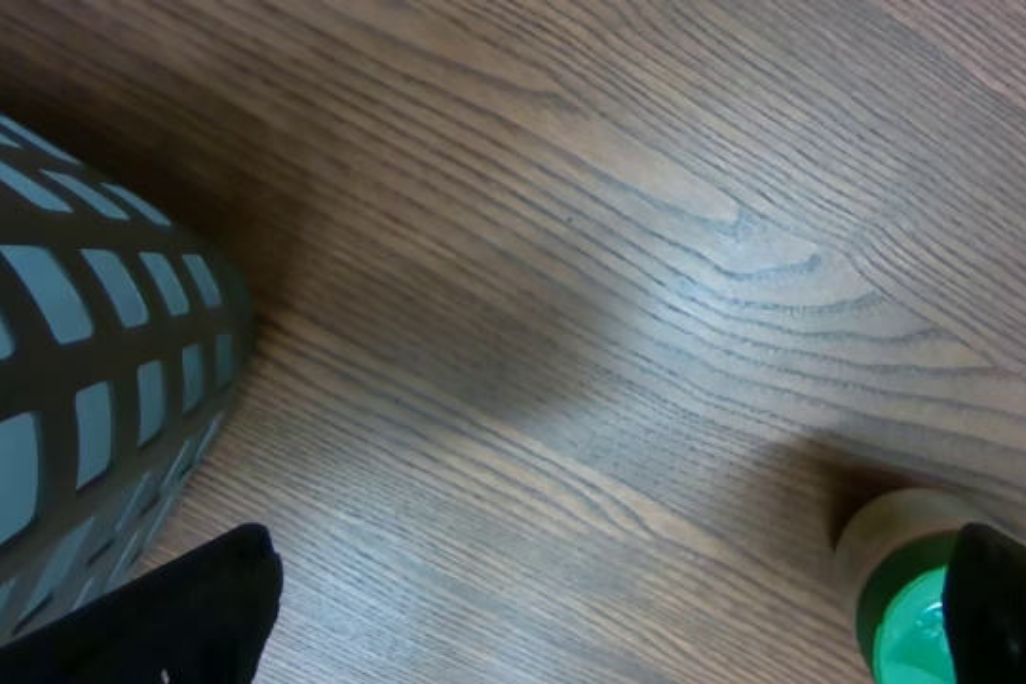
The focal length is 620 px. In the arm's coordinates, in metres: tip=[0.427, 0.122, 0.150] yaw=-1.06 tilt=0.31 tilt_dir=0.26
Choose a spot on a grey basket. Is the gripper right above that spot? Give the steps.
Grey basket: pixel (111, 306)
Where the gripper would land: (547, 366)
Error right in the picture ~ -0.095 m
Error up in the picture ~ 0.035 m
Picture right, in the arm's axes = (cos(yaw), sin(yaw)) = (cos(-1.06), sin(-1.06)) = (0.489, -0.872)
Picture up, in the arm's axes = (-sin(yaw), cos(yaw)) = (0.872, 0.489)
Move = error right * picture right + error up * picture up = -0.095 * (0.489, -0.872) + 0.035 * (0.872, 0.489) = (-0.016, 0.100) m
Goal = tip + move = (0.427, 0.122) + (-0.016, 0.100) = (0.411, 0.222) m
Length of the move = sqrt((-0.016)**2 + 0.100**2) = 0.101 m
Lined up (within 0.02 m)? 0.101 >= 0.02, so no
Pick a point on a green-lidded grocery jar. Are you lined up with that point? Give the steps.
Green-lidded grocery jar: pixel (909, 512)
Where the gripper would land: (547, 366)
Error right in the picture ~ 0.149 m
Error up in the picture ~ -0.059 m
Picture right, in the arm's axes = (cos(yaw), sin(yaw)) = (cos(-1.06), sin(-1.06)) = (0.489, -0.872)
Picture up, in the arm's axes = (-sin(yaw), cos(yaw)) = (0.872, 0.489)
Move = error right * picture right + error up * picture up = 0.149 * (0.489, -0.872) + (-0.059) * (0.872, 0.489) = (0.021, -0.159) m
Goal = tip + move = (0.427, 0.122) + (0.021, -0.159) = (0.448, -0.037) m
Length of the move = sqrt(0.021**2 + (-0.159)**2) = 0.160 m
Lined up (within 0.02 m)? 0.160 >= 0.02, so no
